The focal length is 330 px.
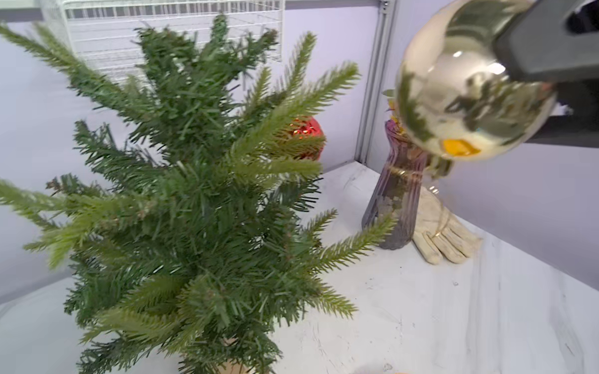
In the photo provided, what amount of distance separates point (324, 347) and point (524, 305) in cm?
35.3

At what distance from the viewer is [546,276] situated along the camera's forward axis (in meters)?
0.63

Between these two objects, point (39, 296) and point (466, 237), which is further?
point (466, 237)

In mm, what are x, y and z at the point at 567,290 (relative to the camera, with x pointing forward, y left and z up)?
(604, -469, -173)

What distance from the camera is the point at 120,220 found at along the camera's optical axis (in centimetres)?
20.4

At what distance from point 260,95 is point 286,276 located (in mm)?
134

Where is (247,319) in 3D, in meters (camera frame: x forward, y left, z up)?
(0.237, 0.038, -0.091)

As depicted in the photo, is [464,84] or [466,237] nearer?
[464,84]

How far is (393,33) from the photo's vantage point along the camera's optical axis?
85.3cm

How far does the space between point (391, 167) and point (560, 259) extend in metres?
0.40

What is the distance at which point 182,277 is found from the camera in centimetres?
30.5

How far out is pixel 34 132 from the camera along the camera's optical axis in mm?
460

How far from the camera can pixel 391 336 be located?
49.5 centimetres

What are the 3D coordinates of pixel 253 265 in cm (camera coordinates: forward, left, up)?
(25.9, 3.7, -5.9)

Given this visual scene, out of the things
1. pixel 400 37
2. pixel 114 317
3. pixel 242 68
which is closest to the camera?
pixel 114 317

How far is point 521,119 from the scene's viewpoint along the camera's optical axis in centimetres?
12.6

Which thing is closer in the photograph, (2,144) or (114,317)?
(114,317)

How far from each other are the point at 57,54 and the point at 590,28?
312mm

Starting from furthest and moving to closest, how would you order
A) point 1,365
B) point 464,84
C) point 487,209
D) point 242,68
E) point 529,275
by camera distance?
point 487,209, point 529,275, point 1,365, point 242,68, point 464,84

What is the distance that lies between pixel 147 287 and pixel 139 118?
13.9 cm

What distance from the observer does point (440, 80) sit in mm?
132

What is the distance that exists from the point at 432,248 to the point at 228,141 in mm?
526

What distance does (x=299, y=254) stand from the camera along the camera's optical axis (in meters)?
0.26
